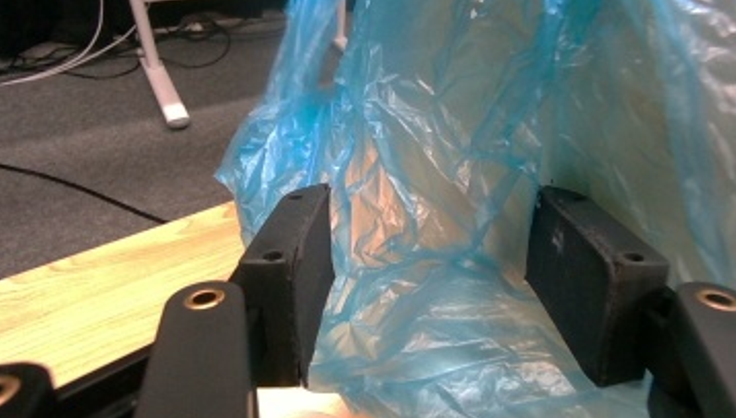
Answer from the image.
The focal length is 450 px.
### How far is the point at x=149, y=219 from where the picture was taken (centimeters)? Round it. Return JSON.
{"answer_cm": 117}

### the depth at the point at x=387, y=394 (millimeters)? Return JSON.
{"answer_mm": 111}

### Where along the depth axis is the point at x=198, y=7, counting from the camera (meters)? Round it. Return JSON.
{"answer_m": 1.87}

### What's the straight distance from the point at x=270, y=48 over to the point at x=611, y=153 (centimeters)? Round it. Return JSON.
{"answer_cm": 192}

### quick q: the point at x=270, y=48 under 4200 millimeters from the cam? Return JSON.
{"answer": true}

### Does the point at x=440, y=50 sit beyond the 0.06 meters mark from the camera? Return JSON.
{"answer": true}

